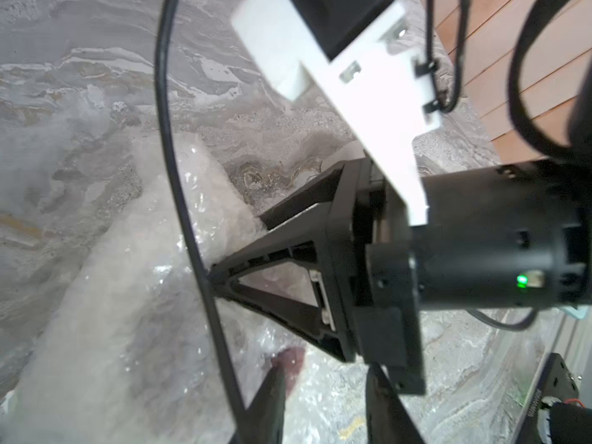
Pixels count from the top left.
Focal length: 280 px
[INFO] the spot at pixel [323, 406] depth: 22.9 cm
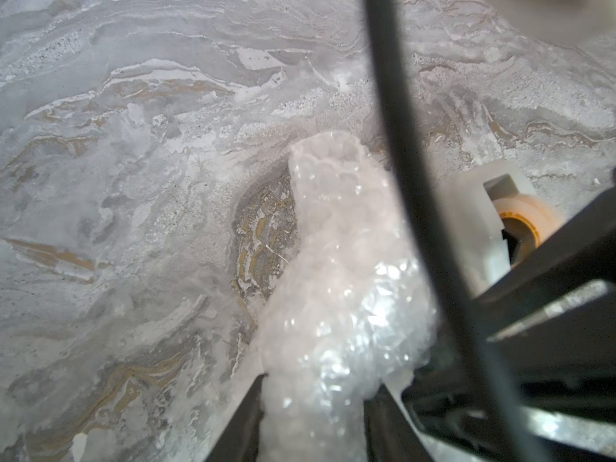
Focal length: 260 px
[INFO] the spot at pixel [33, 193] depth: 15.7 cm
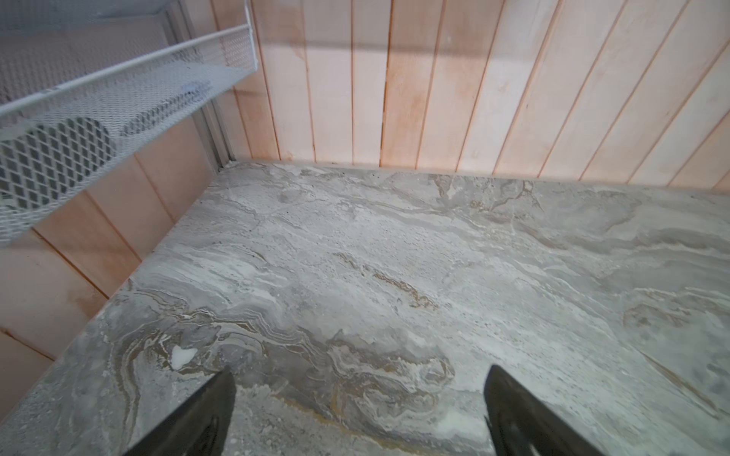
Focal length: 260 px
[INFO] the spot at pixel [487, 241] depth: 30.7 cm
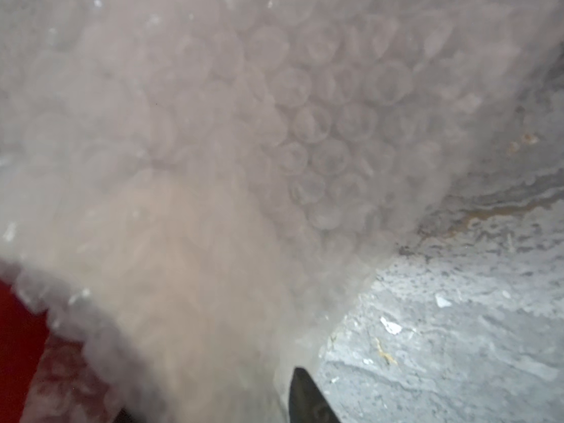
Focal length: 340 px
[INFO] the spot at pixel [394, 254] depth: 13.0 cm
